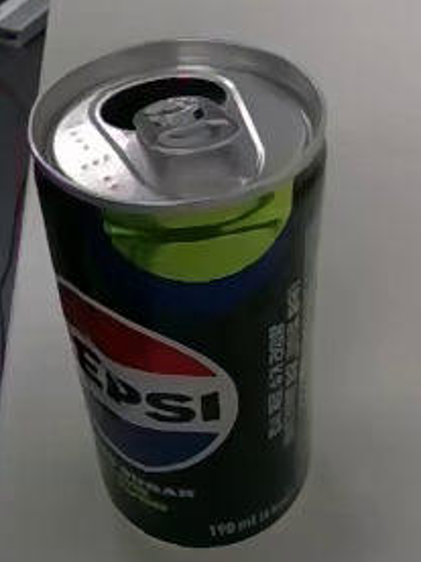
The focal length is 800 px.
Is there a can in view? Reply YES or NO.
YES
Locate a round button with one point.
I don't see the round button anywhere in the frame.
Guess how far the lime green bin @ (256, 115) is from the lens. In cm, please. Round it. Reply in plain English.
I don't see a lime green bin.
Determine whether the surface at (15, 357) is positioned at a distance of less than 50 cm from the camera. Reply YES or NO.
YES
